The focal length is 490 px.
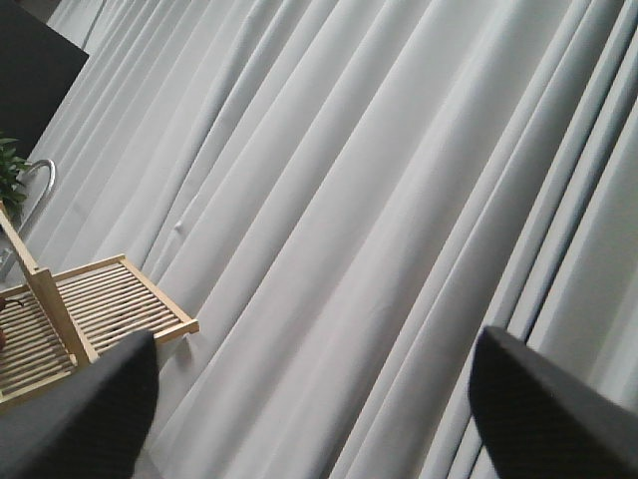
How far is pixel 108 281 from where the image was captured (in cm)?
123.7

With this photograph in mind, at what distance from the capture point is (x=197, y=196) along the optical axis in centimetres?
118.9

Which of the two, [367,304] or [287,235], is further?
[287,235]

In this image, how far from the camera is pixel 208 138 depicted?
1.187 m

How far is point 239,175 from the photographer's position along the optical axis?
1.055 meters

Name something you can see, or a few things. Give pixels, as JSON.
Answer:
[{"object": "slatted wooden rack", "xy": [79, 318]}]

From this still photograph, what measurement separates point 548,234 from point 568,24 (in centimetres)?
30.6

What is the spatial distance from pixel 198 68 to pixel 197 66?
0.189ft

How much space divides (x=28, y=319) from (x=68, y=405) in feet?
3.918

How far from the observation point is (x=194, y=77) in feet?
4.507

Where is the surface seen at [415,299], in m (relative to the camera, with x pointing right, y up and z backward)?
(0.148, -0.113, -0.781)

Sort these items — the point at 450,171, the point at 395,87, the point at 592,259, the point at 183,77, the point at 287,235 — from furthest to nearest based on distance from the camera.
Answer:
the point at 183,77 > the point at 287,235 > the point at 395,87 > the point at 450,171 > the point at 592,259

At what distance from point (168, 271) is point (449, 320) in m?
0.686

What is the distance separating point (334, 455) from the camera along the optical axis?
2.499 feet

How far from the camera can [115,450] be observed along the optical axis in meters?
0.094

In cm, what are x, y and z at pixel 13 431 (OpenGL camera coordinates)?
(-4.5, -3.0, -7.2)

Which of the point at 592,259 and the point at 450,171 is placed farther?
the point at 450,171

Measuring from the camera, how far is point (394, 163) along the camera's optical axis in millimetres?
865
